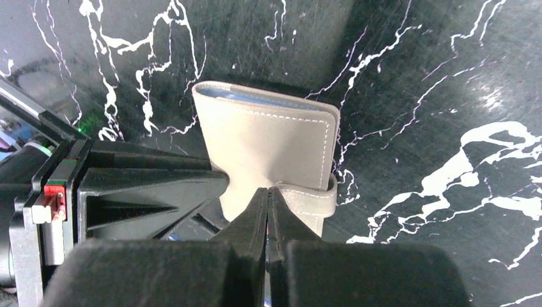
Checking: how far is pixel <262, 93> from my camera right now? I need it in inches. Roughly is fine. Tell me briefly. 5 in or so.
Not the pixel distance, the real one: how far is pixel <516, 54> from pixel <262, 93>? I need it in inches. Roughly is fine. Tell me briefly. It comes to 4 in.
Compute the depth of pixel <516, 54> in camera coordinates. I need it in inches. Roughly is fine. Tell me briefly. Its depth is about 3 in.
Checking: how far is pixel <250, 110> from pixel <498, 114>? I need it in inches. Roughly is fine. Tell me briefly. approx 4 in
